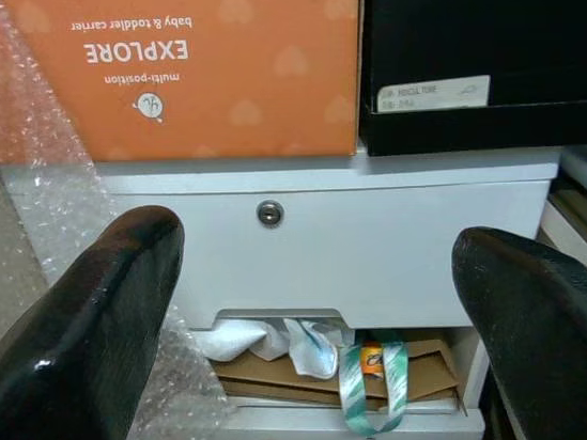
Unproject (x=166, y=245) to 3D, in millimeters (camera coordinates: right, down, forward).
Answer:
(-26, 5, 89)

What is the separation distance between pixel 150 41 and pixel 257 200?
0.438 ft

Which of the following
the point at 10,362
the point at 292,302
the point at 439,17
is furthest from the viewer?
the point at 292,302

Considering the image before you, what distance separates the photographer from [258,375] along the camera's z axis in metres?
0.45

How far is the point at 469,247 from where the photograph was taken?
0.307 ft

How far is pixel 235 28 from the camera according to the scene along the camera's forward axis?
263mm

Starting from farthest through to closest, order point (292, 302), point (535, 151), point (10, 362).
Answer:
point (292, 302), point (535, 151), point (10, 362)

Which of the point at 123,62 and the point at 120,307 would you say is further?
the point at 123,62

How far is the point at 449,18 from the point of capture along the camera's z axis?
0.25 metres

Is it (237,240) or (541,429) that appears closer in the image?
(541,429)

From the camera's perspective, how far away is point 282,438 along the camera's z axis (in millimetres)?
484

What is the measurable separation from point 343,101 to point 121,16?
147 mm

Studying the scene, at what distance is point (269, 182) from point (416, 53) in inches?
5.28

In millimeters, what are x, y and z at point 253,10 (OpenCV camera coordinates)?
(-24, -126, 257)

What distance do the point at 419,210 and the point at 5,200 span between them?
1.017 ft

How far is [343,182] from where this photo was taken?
1.071 ft

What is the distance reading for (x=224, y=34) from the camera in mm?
265

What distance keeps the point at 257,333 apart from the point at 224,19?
280 mm

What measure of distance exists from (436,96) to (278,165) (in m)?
0.12

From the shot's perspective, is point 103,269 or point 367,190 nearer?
point 103,269

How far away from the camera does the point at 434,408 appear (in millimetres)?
474

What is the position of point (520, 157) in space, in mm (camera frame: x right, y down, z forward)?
(163, -45, 313)

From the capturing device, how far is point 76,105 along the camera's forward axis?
283 mm
